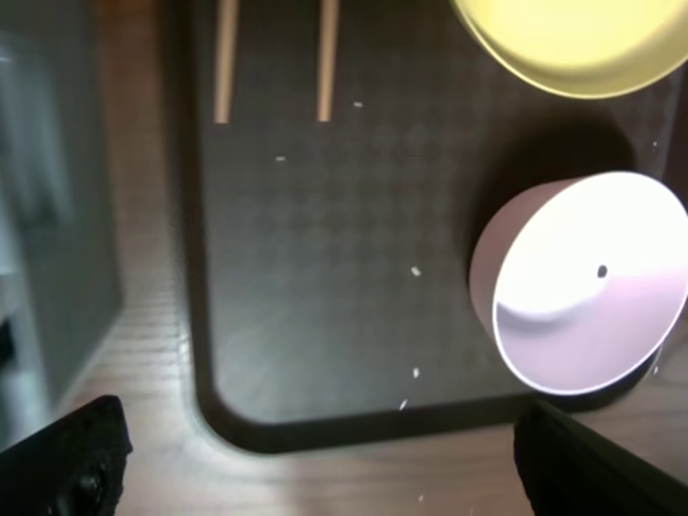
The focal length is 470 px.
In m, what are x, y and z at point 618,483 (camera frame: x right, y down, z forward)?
(0.038, 0.031, 0.066)

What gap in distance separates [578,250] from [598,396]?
0.390ft

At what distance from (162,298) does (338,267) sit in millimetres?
93

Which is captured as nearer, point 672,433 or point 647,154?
point 647,154

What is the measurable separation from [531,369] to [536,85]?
14.9cm

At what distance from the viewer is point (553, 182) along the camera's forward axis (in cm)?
26.9

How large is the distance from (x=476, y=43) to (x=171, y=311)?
207 mm

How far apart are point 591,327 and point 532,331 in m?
0.033

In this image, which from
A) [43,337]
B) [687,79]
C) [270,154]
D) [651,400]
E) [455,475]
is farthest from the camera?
[651,400]

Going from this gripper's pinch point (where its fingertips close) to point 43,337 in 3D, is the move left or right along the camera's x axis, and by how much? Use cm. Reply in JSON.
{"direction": "left", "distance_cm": 8.5}

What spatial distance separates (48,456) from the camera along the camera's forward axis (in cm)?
6.7

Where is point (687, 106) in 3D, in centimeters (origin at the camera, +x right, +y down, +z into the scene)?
(20.3, -9.0, 28.2)

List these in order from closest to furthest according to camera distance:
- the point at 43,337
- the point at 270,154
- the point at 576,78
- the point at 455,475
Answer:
the point at 43,337
the point at 270,154
the point at 576,78
the point at 455,475

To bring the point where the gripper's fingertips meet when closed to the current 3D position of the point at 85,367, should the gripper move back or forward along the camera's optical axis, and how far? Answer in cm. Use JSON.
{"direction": "forward", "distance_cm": 7.5}

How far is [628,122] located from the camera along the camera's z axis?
275 mm

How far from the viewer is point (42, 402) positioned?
0.135 m

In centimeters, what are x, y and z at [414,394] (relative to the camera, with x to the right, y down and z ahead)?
(4.4, 8.5, 29.1)

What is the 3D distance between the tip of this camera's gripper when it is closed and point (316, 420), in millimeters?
192

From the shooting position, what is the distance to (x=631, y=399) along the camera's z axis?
0.343 meters

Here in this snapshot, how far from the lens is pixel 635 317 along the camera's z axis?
10.61 inches

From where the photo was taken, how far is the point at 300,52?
0.217 metres

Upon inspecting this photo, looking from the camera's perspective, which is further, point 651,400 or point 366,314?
point 651,400

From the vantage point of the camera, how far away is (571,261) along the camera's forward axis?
0.286 metres

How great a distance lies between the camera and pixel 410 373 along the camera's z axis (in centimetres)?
28.5

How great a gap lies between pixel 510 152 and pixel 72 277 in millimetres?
223

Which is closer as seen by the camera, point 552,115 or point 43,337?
point 43,337

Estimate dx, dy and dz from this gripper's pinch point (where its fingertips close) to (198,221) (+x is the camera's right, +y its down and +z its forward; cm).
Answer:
(-6.6, -5.2, 13.0)
